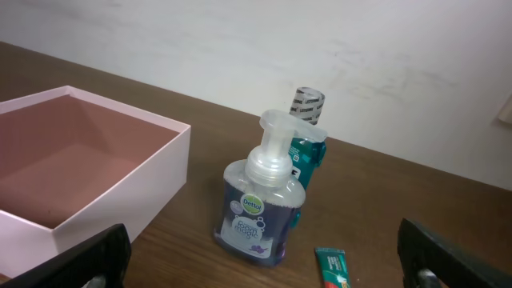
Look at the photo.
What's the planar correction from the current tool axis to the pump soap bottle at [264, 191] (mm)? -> right 9 millimetres / down 68 millimetres
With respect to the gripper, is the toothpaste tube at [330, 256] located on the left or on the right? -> right
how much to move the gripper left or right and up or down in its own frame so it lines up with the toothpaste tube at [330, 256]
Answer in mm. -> right 87 millimetres / down 172 millimetres
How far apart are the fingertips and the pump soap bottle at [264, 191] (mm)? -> 143 millimetres
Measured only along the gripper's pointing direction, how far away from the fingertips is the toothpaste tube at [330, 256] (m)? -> 0.146 metres
